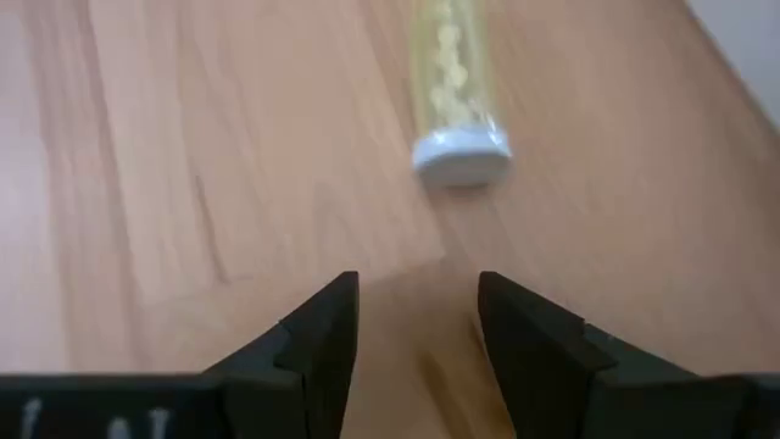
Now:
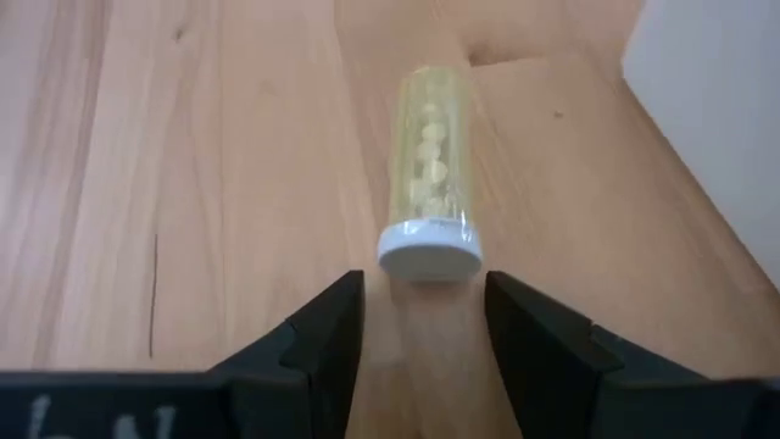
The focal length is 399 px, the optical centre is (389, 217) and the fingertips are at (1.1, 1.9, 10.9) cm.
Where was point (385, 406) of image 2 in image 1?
[436, 296]
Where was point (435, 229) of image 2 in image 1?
[462, 136]
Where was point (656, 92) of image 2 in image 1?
out of view
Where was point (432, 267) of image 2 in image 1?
[462, 174]
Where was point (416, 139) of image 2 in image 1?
[432, 42]
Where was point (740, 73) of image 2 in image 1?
out of view
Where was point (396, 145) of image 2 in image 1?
[413, 51]
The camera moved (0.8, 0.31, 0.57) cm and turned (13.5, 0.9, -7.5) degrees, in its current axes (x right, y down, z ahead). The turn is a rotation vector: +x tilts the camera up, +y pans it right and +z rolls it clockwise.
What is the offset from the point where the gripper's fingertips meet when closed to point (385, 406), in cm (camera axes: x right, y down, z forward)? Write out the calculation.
In image 1: (436, 296)
Lens distortion: small
With the camera's turn undone = (436, 296) rotated by (-13.5, -0.9, 7.5) degrees = (415, 406)
Parallax in x = 415 − 385 = 30 px
Pixels from centre = 415 − 389 = 26 px
Depth = (focal length × move right − pixels from centre × move ahead) / parallax = (399 × 0.8 − 26 × 0.57) / 30 = (319.2 − 14.82) / 30 = 304.38 / 30 = 10.1 cm
Right of the camera = (x − centre x) × depth / focal length = (385 − 389) × 10.1 / 399 = -0.1 cm
Down from the camera = (y − centre y) × depth / focal length = (406 − 217) × 10.1 / 399 = 4.8 cm
From the fingertips = (right, down, depth) − fingertips = (-0.1, 4.8, 10.1) − (1.1, 1.9, 10.9) = (-1.2, 2.9, -0.8) cm
Between the fingers? no
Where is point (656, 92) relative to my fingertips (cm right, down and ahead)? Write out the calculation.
In image 1: out of view, so can't triangulate
Estimated depth ≈ 12.9 cm
Right of the camera = (x − centre x) × depth / focal length = (656 − 389) × 12.9 / 399 = 8.6 cm
Down from the camera = (y − centre y) × depth / focal length = (92 − 217) × 12.9 / 399 = -4.0 cm
From the fingertips = (right, down, depth) − fingertips = (8.6, -4.0, 12.9) − (1.1, 1.9, 10.9) = (7.5, -5.9, 2.0) cm
Between the fingers? no
